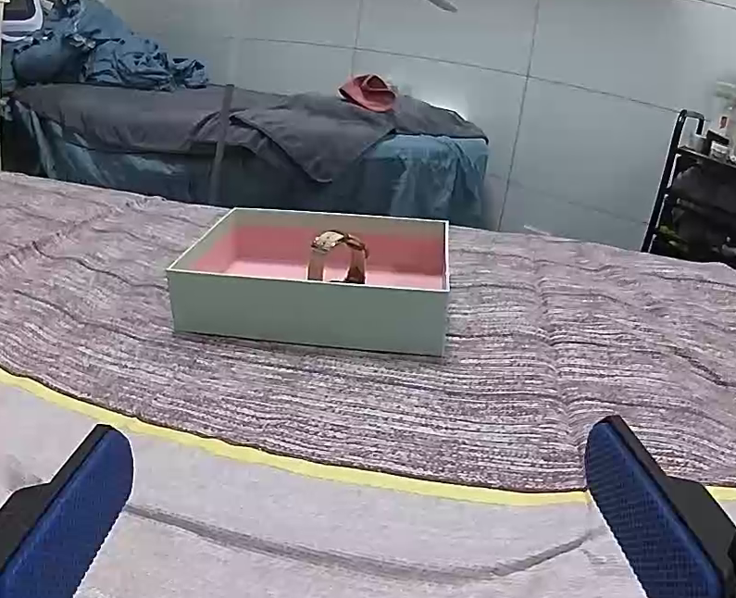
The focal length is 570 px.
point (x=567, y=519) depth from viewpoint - 0.23 m
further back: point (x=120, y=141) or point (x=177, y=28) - point (x=177, y=28)
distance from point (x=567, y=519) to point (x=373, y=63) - 1.66 m
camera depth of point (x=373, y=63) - 1.67 m
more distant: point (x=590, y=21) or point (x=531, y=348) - point (x=590, y=21)
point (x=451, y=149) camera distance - 1.20 m
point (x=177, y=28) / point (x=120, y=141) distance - 1.14 m
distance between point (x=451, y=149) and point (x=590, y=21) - 0.55 m
